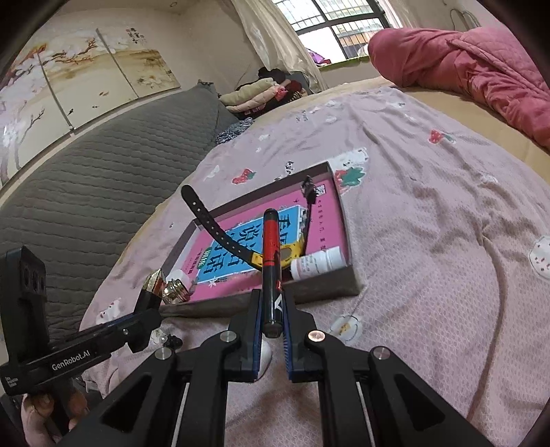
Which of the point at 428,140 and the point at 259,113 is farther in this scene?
the point at 259,113

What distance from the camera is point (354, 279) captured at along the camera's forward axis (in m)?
0.160

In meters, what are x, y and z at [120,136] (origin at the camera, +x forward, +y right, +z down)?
(0.750, -0.760, -0.520)

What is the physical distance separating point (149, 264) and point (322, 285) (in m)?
0.425

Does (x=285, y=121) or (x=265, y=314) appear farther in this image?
(x=285, y=121)

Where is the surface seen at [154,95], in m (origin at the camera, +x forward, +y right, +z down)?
(1.180, -0.944, -1.154)

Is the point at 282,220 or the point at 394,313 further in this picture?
the point at 282,220

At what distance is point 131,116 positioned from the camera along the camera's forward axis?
2.673ft

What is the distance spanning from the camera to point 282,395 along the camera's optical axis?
5.42 inches

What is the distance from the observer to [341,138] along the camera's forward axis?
1.474 feet

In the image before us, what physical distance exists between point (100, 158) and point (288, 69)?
231.0cm

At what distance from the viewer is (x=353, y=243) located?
0.216 metres

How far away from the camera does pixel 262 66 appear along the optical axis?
2.008m

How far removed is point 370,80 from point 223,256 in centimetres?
154.0

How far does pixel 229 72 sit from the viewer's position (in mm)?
2039

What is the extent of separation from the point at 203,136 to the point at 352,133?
1154 mm

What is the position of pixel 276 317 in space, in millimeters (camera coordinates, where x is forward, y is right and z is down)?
(102, 2, 39)

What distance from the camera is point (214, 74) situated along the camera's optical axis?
193.5 centimetres

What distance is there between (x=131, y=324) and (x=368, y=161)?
400 mm

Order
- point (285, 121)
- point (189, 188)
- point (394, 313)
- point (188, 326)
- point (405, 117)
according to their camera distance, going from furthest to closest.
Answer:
point (285, 121), point (405, 117), point (188, 326), point (189, 188), point (394, 313)

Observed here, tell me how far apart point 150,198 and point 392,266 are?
38.74 inches

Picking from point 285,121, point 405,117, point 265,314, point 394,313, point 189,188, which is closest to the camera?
point 265,314

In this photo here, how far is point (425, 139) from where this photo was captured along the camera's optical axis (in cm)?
28.1
